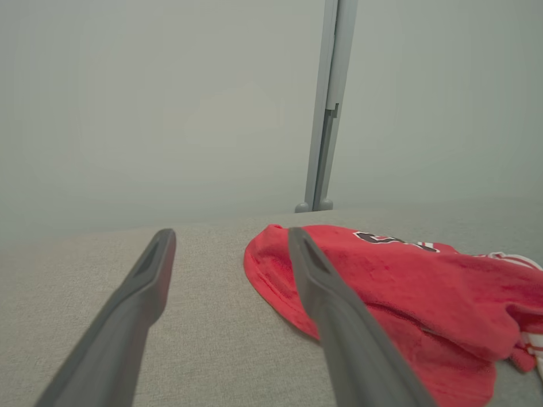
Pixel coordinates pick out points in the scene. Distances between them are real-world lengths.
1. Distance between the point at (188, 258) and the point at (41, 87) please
49.1 centimetres.
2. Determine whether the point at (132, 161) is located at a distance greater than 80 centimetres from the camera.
No.
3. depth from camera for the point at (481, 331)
21.1 centimetres.
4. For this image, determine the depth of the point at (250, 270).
32.1 centimetres.
